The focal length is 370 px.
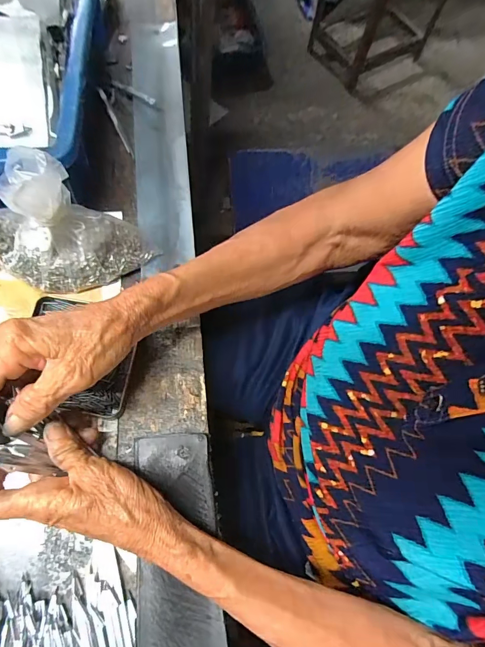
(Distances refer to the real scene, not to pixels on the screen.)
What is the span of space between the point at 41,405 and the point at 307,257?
0.235 meters

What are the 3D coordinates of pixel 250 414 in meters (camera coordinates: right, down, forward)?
(0.007, 0.104, 0.400)

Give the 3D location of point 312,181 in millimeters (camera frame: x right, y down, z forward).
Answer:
(176, -366, 1155)

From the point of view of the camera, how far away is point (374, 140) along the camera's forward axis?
4.754 ft

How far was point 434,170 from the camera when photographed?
0.259 metres

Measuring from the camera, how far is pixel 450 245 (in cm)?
25.7

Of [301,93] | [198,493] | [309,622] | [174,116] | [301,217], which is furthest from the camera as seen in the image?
[301,93]

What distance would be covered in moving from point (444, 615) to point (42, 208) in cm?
37.5

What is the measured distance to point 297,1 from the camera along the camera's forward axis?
5.471 feet

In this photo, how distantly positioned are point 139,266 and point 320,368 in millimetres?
183

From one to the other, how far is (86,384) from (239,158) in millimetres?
1095

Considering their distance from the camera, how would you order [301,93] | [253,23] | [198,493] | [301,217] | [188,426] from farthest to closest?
1. [253,23]
2. [301,93]
3. [301,217]
4. [188,426]
5. [198,493]

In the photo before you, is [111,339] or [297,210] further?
[297,210]

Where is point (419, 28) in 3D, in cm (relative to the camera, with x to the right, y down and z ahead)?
(56.2, -94.0, 155.1)

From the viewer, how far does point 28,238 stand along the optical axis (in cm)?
31.0

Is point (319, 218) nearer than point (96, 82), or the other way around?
point (319, 218)

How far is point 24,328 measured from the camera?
20.4cm

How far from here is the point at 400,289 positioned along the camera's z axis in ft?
0.937

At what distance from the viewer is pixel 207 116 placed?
4.504ft

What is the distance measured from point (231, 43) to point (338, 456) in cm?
153.4

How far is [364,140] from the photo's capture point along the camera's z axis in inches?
56.76

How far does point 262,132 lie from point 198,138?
8.73 inches

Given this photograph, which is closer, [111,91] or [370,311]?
[370,311]
